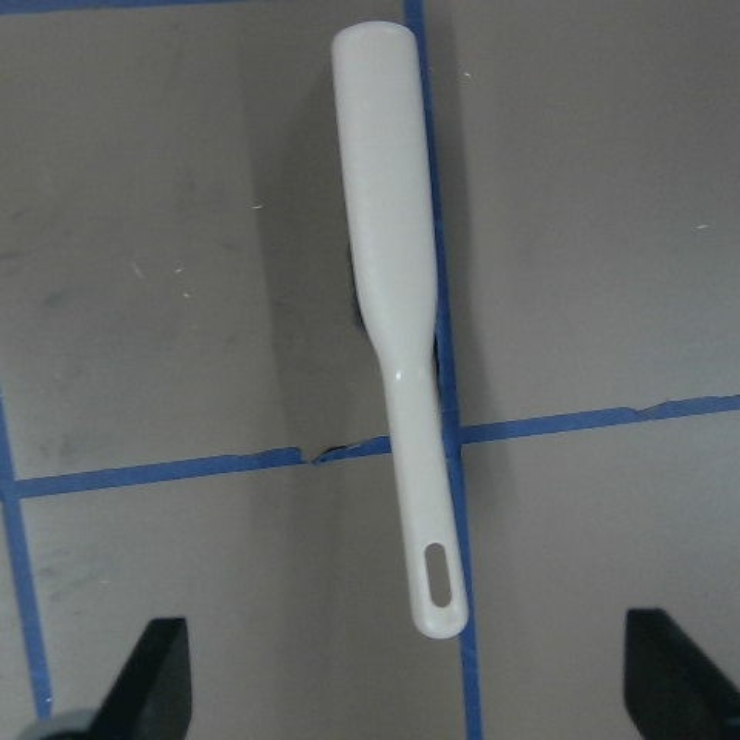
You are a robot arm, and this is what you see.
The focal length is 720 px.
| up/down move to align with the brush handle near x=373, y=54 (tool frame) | 7.1 inches up |
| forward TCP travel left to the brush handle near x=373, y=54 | 6.9 inches |
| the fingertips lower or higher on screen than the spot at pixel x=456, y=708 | higher |
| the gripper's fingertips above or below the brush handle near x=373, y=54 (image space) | below |
